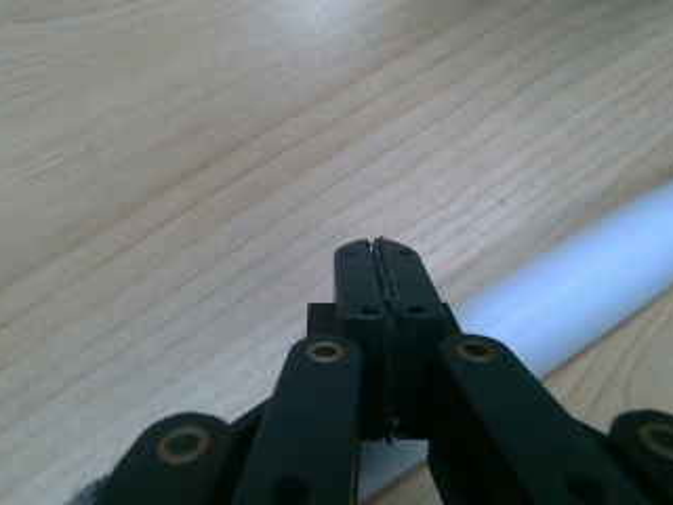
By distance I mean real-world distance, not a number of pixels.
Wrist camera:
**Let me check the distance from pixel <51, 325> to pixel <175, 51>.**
4.1 inches.

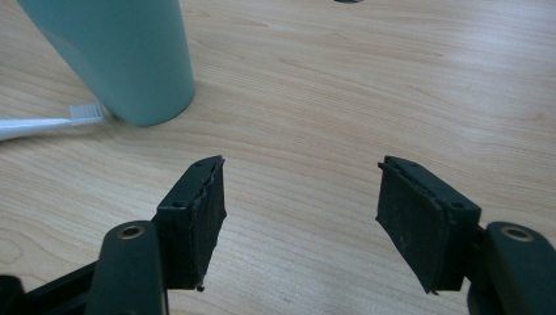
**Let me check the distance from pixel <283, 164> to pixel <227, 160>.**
1.5 inches.

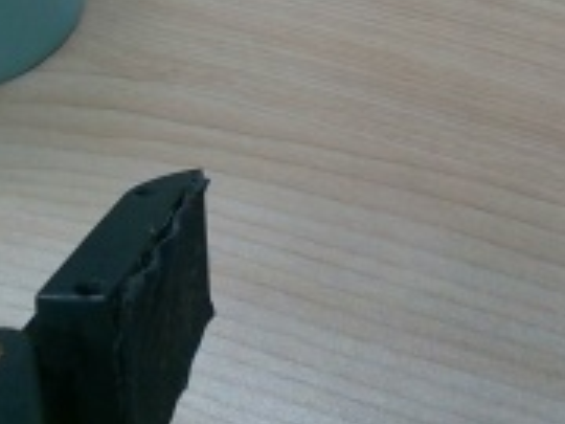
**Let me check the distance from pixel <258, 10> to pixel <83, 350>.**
7.1 inches.

